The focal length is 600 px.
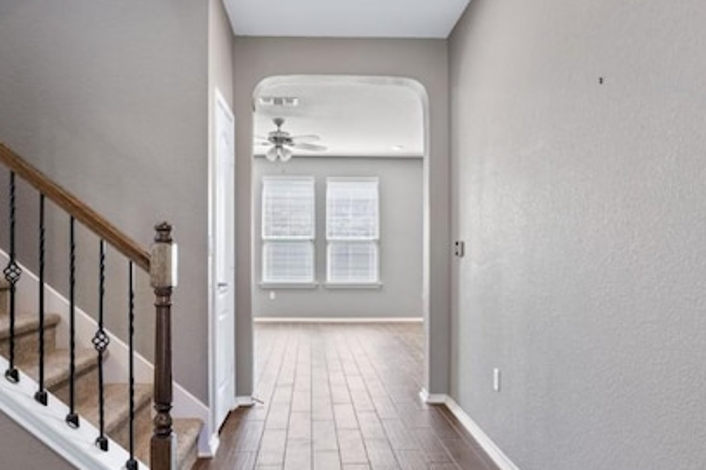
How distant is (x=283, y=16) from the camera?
13.5 ft

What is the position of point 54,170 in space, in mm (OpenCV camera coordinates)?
(-1694, -365, 3276)

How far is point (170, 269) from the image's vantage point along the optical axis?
216 cm

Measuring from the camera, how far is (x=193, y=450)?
3.01 meters

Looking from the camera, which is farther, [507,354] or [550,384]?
[507,354]

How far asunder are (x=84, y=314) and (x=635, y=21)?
292cm

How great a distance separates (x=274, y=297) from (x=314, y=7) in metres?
6.52

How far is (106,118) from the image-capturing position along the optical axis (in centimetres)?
332

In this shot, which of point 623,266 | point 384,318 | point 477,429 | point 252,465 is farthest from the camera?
point 384,318

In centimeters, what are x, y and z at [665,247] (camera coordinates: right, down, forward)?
(90, 4, 185)

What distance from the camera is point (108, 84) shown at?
3325 millimetres

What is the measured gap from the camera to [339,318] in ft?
32.8

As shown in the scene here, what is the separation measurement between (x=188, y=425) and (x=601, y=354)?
2.08 metres

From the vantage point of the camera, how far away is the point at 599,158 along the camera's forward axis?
7.42ft

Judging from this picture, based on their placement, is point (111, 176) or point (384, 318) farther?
point (384, 318)

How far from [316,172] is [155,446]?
8.15 metres

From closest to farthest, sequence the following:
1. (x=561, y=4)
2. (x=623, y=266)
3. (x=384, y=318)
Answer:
(x=623, y=266) < (x=561, y=4) < (x=384, y=318)

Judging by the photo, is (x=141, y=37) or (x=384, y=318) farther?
(x=384, y=318)

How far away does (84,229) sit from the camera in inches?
128

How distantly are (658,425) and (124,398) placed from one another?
2.28 m

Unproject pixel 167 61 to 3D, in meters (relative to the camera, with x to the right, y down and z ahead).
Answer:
(-1.05, -0.97, 3.34)

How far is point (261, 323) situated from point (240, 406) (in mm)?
5267

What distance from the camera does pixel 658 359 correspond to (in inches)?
73.5
